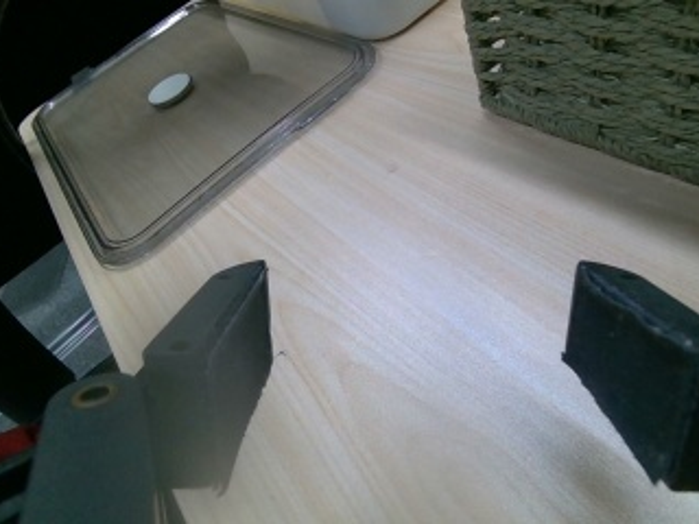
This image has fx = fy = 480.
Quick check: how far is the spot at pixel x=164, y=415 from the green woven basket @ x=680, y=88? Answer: Close to 0.163m.
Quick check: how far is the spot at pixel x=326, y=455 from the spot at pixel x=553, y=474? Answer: Close to 0.068m.
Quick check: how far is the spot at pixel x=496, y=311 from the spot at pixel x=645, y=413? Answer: Close to 0.086m.
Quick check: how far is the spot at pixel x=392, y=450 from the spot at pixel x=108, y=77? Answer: Close to 0.454m.
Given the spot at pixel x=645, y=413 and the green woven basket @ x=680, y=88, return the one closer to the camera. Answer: The spot at pixel x=645, y=413 is closest.
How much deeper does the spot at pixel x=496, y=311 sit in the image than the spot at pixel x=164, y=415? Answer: by 0.087m
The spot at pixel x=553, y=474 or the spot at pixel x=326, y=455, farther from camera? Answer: That's the spot at pixel x=326, y=455.
